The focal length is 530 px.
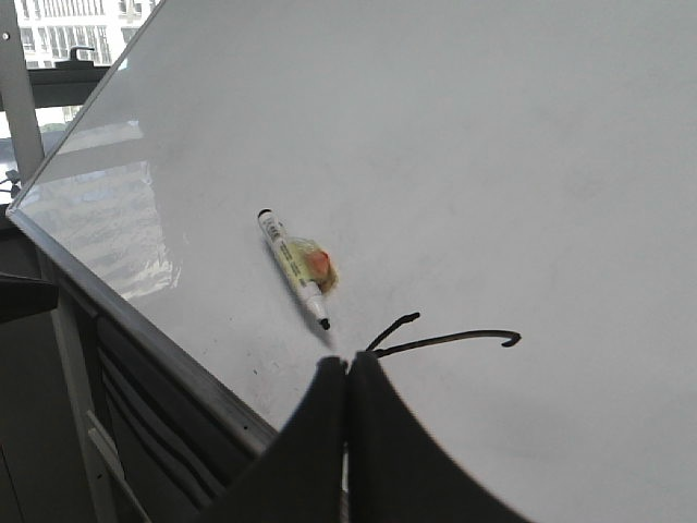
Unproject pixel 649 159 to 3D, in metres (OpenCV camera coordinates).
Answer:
(0.160, -0.049, 0.290)

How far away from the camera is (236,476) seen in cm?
40.0

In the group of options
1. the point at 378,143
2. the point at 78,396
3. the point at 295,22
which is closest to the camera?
the point at 378,143

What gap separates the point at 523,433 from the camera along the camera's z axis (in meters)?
0.269

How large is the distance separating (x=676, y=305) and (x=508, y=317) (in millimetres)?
81

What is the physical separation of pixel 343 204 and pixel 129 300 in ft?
0.817

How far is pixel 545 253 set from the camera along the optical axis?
303 mm

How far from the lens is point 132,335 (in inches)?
19.04

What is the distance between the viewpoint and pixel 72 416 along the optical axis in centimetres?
100.9

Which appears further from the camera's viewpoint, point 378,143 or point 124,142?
point 124,142

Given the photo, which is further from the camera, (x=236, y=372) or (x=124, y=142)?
(x=124, y=142)

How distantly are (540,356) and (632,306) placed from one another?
5.1cm

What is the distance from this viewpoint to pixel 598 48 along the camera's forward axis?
33.8 cm

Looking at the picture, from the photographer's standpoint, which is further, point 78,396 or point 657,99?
point 78,396

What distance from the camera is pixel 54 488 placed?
107.0 centimetres

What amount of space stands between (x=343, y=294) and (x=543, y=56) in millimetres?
211

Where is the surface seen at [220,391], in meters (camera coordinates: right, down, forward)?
(-0.098, 0.105, 0.395)

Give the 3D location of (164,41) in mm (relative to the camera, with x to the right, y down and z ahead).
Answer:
(-260, -288, 745)

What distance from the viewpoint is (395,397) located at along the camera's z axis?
9.1 centimetres

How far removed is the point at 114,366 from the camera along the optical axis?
27.32 inches

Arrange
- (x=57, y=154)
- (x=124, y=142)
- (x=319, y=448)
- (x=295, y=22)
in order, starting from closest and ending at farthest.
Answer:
1. (x=319, y=448)
2. (x=295, y=22)
3. (x=124, y=142)
4. (x=57, y=154)

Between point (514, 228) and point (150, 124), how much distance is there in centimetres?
51.0

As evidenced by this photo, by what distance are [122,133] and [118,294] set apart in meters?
0.264
